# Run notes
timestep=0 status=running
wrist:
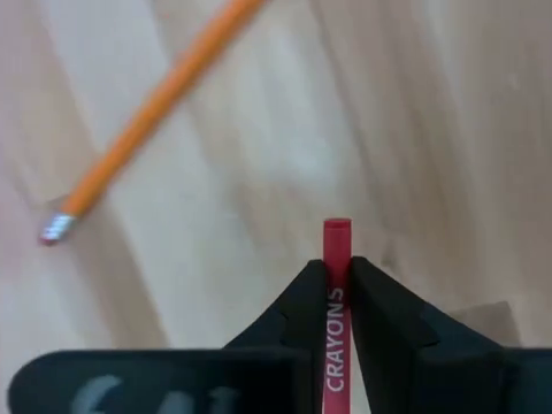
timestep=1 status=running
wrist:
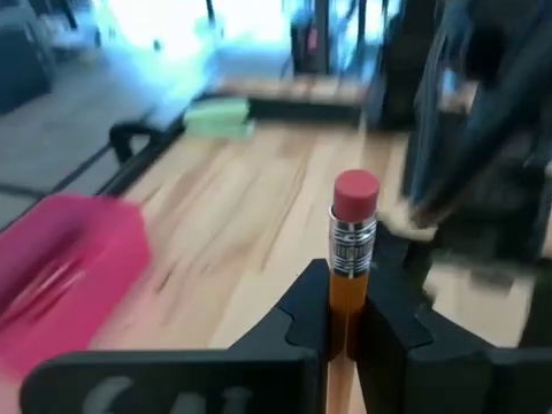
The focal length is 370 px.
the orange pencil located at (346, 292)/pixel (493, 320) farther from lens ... Pixel (493, 320)
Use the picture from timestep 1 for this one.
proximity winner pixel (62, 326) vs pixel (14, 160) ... Pixel (62, 326)
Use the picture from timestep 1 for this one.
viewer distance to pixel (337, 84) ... 28.8 inches
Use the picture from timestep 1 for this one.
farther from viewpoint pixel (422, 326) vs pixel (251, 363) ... Pixel (422, 326)
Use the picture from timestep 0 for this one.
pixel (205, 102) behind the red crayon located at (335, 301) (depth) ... 1.4 inches
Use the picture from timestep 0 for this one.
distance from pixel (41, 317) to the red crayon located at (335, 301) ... 5.6 inches
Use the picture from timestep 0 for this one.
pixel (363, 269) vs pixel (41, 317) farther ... Pixel (41, 317)
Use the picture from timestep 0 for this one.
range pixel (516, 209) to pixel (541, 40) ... 2.0 inches
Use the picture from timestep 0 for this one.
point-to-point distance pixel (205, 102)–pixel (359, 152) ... 2.3 inches
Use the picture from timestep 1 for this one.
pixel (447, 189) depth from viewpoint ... 6.4 inches
